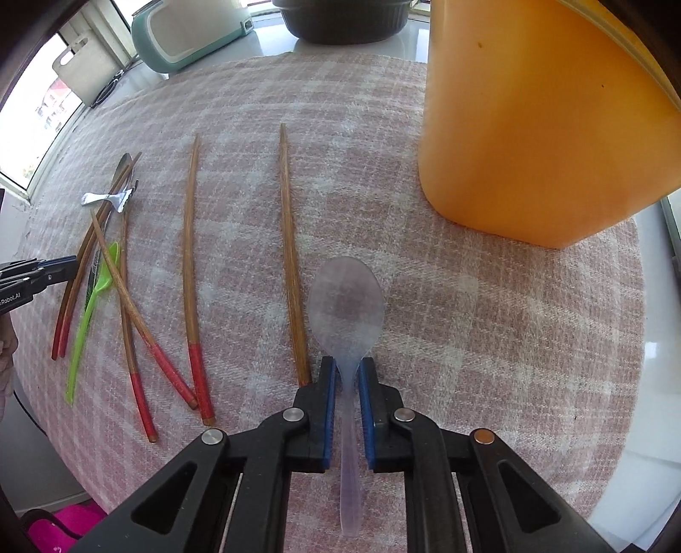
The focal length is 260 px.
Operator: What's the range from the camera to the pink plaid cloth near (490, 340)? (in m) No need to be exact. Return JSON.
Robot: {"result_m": 0.12}
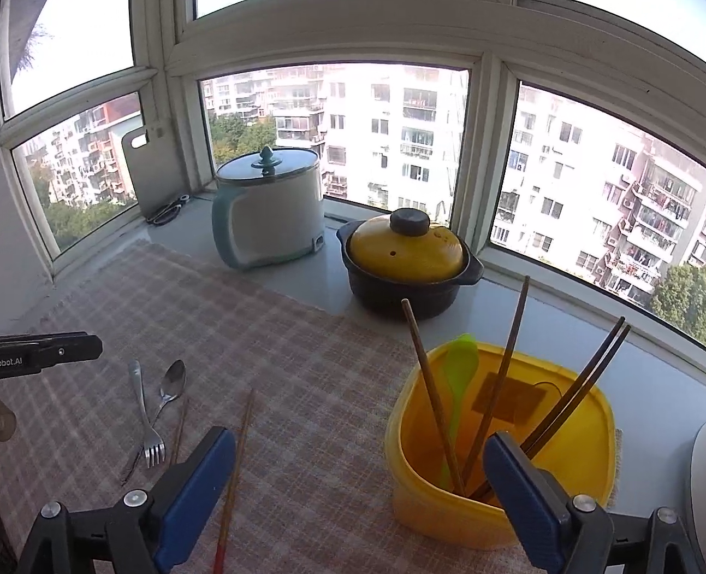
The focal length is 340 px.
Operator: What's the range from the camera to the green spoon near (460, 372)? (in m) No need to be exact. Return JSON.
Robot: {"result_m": 0.21}
